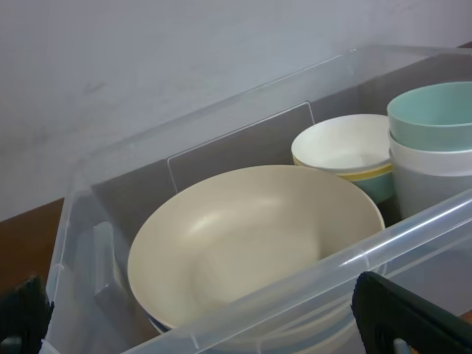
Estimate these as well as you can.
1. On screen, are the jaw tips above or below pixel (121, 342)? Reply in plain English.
In the frame, the jaw tips are above pixel (121, 342).
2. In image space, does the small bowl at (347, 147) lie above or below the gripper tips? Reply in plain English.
In the photo, the small bowl at (347, 147) is above the gripper tips.
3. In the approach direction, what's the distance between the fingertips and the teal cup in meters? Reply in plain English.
Along where the gripper points, the separation between its tips and the teal cup is 0.181 m.
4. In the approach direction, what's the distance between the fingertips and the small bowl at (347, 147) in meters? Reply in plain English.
Along where the gripper points, the separation between its tips and the small bowl at (347, 147) is 0.301 m.
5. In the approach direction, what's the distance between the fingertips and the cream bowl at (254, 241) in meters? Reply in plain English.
Along where the gripper points, the separation between its tips and the cream bowl at (254, 241) is 0.185 m.
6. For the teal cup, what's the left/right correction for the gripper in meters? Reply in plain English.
Compared with the fingertips, the teal cup sits off to the side by 0.202 m to the right.
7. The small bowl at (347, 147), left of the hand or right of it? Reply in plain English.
The small bowl at (347, 147) lies to the gripper's right.
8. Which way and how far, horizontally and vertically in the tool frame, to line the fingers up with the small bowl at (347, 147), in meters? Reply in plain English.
Aligning the claw with the small bowl at (347, 147) in gripper coordinates takes 0.177 m to the right and 0.067 m down.
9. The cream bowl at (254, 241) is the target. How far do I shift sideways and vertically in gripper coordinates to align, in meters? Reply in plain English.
To line the gripper up with the cream bowl at (254, 241) in its own frame, it should move 0.049 m to the right and 0.123 m down.
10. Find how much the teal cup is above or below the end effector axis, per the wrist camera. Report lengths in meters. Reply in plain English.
In the wrist view, the vertical jog that puts the tool tip in line with the teal cup is 0.007 m up.
